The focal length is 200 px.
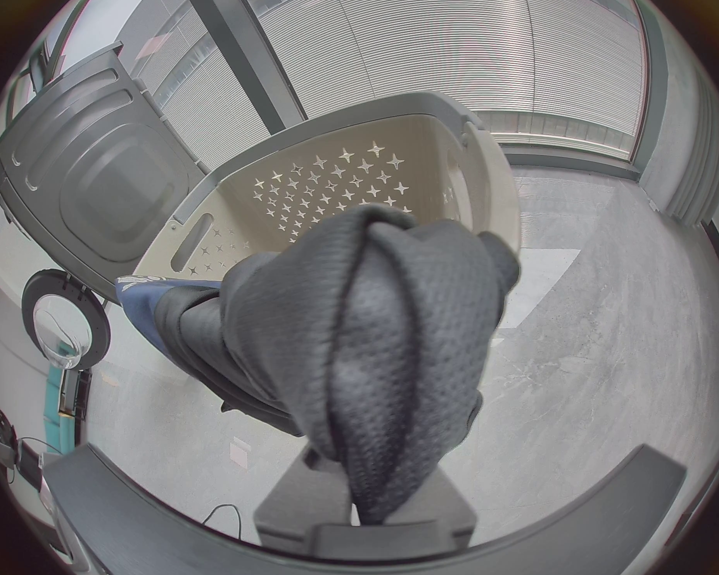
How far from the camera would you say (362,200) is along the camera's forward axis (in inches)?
11.20

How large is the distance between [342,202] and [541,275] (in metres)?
0.435

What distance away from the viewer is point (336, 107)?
552 millimetres

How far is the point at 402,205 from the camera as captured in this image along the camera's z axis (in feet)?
0.900

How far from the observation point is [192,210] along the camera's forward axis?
0.251 metres

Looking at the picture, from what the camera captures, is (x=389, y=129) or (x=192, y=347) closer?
(x=192, y=347)

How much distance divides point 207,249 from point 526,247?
64.9 centimetres

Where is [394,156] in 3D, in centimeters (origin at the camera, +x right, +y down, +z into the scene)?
(4.1, -15.7, 21.3)

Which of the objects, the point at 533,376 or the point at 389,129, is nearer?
the point at 389,129

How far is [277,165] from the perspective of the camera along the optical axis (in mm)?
254

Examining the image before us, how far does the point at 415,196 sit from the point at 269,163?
215 millimetres

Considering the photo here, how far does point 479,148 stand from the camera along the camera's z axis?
7.2 centimetres

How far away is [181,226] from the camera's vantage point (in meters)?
0.237

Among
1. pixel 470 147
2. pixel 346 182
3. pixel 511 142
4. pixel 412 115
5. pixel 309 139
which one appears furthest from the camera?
pixel 511 142

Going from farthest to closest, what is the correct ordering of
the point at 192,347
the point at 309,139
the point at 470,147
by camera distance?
1. the point at 309,139
2. the point at 192,347
3. the point at 470,147

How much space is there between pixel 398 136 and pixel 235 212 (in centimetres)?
29.2

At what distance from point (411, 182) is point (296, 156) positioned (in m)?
0.158

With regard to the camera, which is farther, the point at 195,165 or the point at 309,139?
the point at 195,165

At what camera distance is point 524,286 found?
0.347 m

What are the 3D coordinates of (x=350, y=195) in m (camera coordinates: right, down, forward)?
(-0.013, -0.136, 0.280)

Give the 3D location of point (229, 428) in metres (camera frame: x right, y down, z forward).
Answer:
(-0.326, 0.352, 0.383)

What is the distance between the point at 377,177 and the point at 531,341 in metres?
0.384

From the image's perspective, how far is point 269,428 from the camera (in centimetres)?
35.9
